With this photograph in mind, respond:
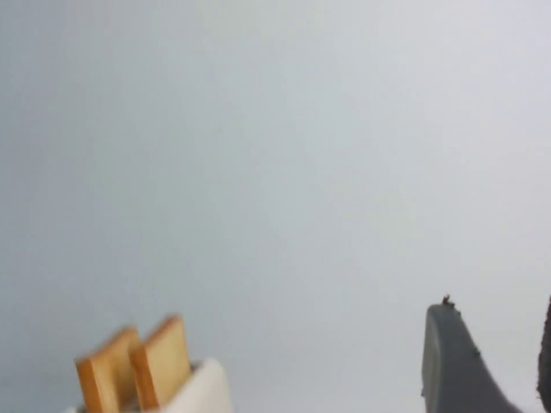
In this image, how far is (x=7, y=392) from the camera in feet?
2.752

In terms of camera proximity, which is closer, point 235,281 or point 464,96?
point 464,96

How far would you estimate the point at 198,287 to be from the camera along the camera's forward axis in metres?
0.770

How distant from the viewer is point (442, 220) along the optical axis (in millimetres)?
700

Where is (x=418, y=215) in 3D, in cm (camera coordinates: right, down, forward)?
(19.5, 1.3, 70.5)

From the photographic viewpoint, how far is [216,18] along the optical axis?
69.8 centimetres

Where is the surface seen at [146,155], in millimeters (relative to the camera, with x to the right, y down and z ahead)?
(-182, -71, 744)

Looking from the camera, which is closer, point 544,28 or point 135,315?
point 544,28

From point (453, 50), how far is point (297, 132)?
22.8cm

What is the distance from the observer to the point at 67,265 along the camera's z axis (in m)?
0.790

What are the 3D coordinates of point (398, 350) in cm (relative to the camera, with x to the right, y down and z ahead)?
(17.7, 20.7, 73.9)

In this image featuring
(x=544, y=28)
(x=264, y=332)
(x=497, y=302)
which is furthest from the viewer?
(x=264, y=332)

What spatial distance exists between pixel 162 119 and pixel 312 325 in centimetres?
36.3

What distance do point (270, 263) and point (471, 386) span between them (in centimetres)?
67.0

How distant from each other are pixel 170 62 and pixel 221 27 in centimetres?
8.3

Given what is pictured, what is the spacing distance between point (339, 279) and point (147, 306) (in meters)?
0.289

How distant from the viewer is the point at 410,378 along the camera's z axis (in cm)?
74.0

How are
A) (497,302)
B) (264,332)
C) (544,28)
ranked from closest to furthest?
(544,28) < (497,302) < (264,332)

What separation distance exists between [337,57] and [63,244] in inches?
18.80

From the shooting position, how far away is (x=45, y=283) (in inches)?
31.48

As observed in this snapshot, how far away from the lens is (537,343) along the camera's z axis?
69.9cm

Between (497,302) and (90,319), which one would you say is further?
(90,319)

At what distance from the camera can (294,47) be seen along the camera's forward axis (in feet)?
2.266
